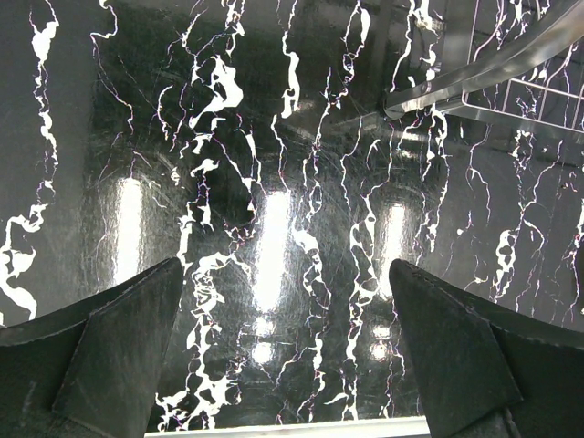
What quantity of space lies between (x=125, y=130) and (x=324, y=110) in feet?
0.515

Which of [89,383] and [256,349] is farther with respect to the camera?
[256,349]

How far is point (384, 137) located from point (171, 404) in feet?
0.969

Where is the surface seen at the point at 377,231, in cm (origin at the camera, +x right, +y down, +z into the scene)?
(7.7, 0.8, 32.5)

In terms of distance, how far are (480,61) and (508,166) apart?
188mm

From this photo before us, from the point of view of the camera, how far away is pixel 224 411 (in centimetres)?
31.2

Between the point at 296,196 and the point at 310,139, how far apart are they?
50 mm

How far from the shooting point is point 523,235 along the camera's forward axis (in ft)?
1.209

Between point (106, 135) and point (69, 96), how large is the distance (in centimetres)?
3.5

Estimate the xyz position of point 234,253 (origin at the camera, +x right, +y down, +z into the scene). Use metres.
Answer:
(-0.049, 0.026, 0.295)

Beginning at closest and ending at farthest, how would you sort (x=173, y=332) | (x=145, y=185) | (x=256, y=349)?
1. (x=145, y=185)
2. (x=173, y=332)
3. (x=256, y=349)

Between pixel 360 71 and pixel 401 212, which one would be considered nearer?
pixel 360 71

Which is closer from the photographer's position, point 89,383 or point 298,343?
point 89,383

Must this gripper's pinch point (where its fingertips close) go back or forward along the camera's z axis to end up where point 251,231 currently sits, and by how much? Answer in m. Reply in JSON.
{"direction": "forward", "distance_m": 0.147}

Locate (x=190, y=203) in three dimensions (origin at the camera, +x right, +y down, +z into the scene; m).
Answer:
(-0.081, -0.015, 0.281)

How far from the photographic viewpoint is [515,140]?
13.79 inches

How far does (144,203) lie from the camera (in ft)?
0.894

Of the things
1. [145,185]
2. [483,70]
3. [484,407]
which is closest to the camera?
[484,407]

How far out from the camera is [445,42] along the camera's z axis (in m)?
0.317

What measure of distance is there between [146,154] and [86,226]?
0.230ft

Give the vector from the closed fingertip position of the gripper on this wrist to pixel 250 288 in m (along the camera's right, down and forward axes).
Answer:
(-0.035, 0.037, 0.154)

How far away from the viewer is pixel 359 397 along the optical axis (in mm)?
345

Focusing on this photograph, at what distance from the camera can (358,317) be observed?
0.332 metres

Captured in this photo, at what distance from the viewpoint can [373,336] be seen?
1.114 ft

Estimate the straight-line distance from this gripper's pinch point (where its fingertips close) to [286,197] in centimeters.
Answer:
15.6

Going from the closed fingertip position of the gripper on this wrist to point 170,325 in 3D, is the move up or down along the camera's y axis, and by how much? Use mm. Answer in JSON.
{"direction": "down", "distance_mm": 19}

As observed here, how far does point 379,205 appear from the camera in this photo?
12.69 inches
